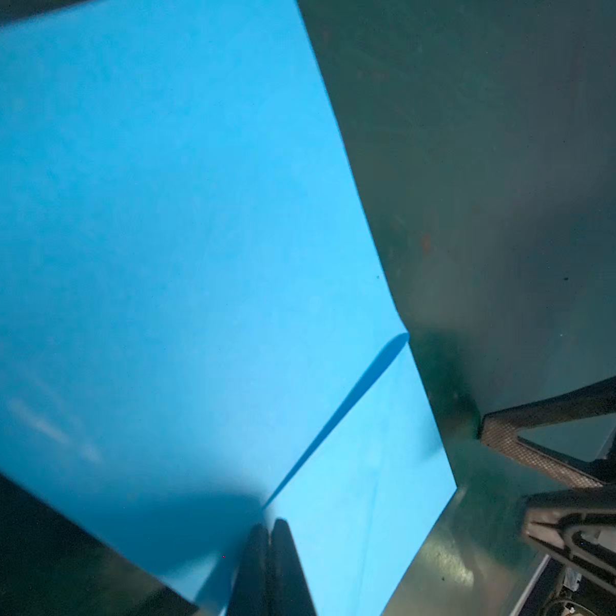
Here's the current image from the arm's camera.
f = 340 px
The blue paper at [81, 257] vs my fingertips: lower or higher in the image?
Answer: The blue paper at [81, 257] is higher in the image.
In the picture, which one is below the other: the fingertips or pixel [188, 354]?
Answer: In the picture, the fingertips are below pixel [188, 354].
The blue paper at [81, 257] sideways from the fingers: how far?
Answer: It's 3.3 cm left.
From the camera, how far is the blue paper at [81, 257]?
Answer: Close to 6.1 cm.
